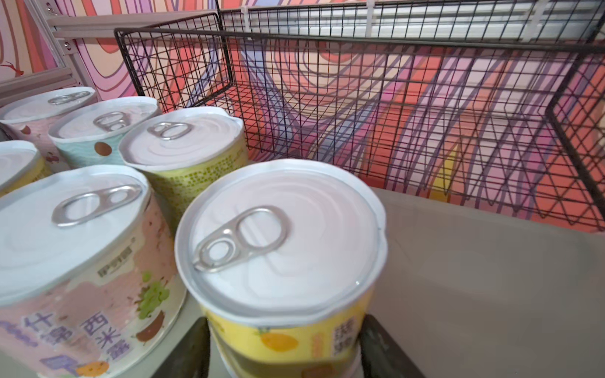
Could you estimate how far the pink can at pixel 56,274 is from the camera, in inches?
Roughly 2.9 inches
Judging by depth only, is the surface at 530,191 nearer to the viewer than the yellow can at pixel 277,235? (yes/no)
No
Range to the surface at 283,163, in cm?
Roughly 12.0 centimetres
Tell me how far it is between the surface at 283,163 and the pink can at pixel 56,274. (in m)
Roughly 0.092 metres
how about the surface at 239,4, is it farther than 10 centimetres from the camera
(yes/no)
Yes
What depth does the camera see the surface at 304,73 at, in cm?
Roughly 36.2 centimetres
